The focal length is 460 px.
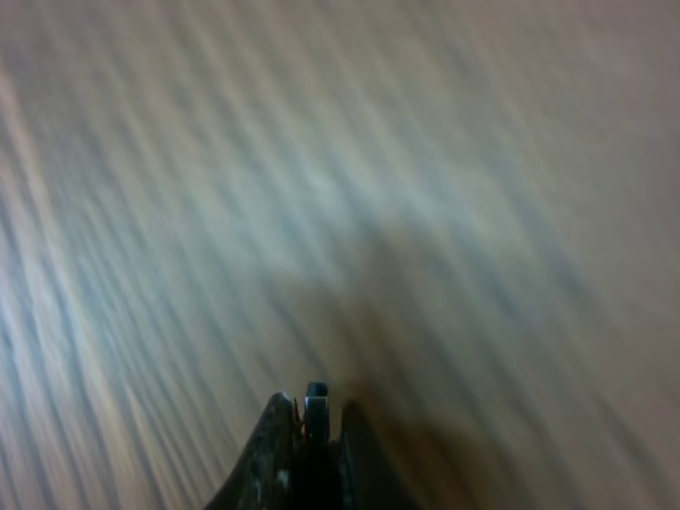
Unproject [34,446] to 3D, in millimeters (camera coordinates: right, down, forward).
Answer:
(-83, 52, 123)

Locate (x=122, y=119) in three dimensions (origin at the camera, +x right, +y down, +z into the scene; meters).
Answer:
(-0.061, -0.038, 0.127)

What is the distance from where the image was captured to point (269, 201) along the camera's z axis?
12.3 cm

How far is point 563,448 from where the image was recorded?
4.60 inches

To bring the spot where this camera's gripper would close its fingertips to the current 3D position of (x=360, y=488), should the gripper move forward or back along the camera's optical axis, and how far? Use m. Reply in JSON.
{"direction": "back", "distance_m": 0.035}

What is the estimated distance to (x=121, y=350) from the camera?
123 millimetres

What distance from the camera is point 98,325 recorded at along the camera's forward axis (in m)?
0.124

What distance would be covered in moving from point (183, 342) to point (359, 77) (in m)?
0.086

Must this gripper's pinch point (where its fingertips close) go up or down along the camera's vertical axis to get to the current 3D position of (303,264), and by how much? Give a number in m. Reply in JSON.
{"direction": "up", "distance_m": 0.032}

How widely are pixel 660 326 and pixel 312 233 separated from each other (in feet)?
0.303

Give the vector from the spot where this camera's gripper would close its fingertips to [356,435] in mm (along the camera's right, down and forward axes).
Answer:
(5, -5, -20)

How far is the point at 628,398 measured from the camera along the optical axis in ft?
0.384

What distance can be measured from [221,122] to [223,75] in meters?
0.013

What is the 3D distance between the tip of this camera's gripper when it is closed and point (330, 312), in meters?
0.033

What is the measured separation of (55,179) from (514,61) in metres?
0.130

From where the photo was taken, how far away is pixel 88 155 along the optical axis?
0.126 metres

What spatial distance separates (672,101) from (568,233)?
44mm

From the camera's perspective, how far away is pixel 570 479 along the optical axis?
0.116 m

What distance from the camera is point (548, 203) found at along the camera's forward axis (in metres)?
0.120

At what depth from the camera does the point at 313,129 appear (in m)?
0.124

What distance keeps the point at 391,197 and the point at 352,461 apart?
7.2 cm

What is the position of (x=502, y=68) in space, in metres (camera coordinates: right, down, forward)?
(0.043, -0.050, 0.123)
